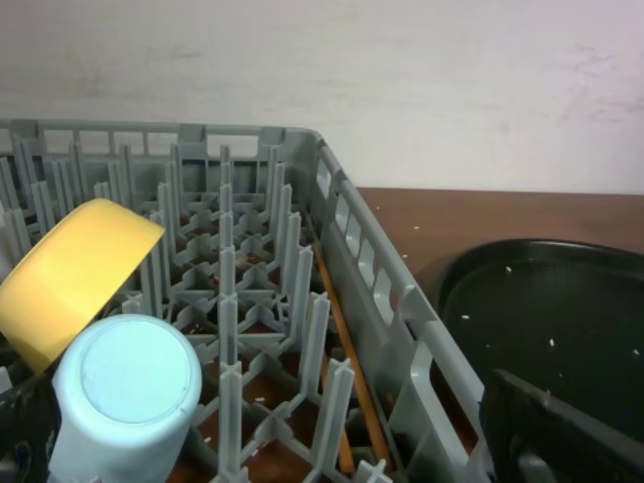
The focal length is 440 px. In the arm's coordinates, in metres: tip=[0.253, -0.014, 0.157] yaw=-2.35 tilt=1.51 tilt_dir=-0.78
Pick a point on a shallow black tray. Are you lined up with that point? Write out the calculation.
Shallow black tray: pixel (572, 314)
Where the gripper would land if lowered straight down: below the picture
Offset right in the picture: about 0.291 m
Offset up in the picture: about 0.254 m
Picture right, in the arm's axes = (cos(yaw), sin(yaw)) = (cos(-2.35), sin(-2.35)) = (-0.703, -0.711)
Picture up, in the arm's axes = (-sin(yaw), cos(yaw)) = (0.711, -0.703)
Move = offset right * picture right + offset up * picture up = 0.291 * (-0.703, -0.711) + 0.254 * (0.711, -0.703) = (-0.024, -0.385) m
Goal = tip + move = (0.253, -0.014) + (-0.024, -0.385) = (0.229, -0.399) m
Distance to move = sqrt((-0.024)^2 + (-0.385)^2) = 0.386 m
Lined up (within 0.02 m)? 0.386 >= 0.02, so no
